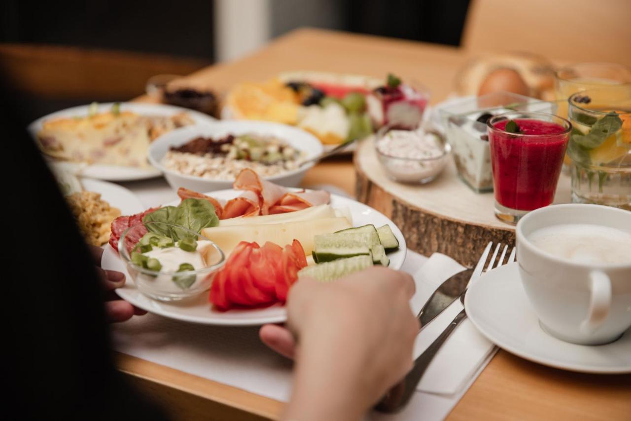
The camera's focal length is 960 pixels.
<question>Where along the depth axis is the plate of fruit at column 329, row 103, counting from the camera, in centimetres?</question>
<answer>about 128.6 centimetres</answer>
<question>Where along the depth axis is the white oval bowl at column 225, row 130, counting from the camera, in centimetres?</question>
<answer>about 121.4 centimetres</answer>
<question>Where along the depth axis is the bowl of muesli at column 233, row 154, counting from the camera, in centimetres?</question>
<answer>about 112.1 centimetres</answer>
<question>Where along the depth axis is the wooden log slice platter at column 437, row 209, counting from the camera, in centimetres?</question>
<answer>about 99.4 centimetres</answer>
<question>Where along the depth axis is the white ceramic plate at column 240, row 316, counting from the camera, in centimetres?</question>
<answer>about 80.2 centimetres</answer>
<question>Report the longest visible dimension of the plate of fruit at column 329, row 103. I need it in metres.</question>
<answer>about 0.266 metres</answer>
